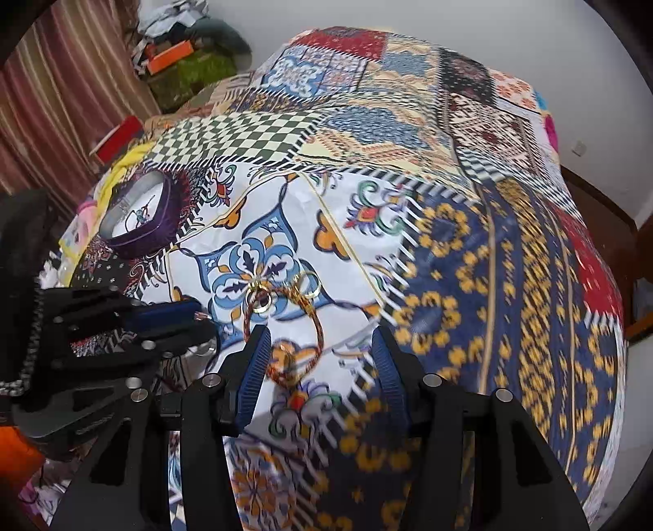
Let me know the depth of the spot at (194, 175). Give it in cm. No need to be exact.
Estimated at 24 centimeters.
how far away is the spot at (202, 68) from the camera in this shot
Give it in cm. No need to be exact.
103 centimeters from the camera.
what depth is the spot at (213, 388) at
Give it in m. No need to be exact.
That's 0.07 meters.
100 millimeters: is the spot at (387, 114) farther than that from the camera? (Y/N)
Y
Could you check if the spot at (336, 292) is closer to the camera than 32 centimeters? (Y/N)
Y
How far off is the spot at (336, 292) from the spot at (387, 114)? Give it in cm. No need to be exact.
27 centimeters or so.
